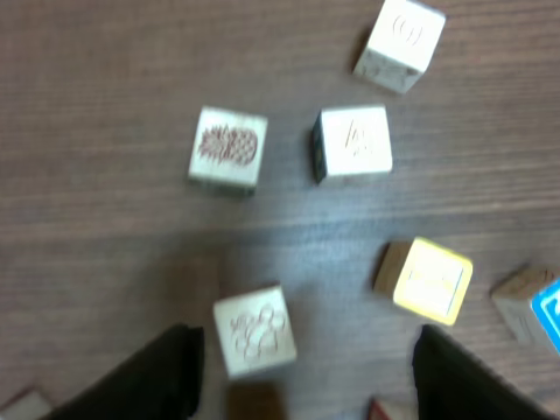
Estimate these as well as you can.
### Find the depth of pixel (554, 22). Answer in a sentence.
In camera coordinates, pixel (554, 22) has a depth of 21.3 centimeters.

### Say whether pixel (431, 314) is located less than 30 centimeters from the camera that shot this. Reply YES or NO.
YES

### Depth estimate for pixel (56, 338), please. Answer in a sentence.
The z-distance from the camera to pixel (56, 338) is 18.4 centimeters.

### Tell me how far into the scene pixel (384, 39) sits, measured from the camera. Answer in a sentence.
Looking through the camera, pixel (384, 39) is about 17.4 centimeters away.

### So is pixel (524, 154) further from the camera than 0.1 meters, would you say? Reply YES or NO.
YES

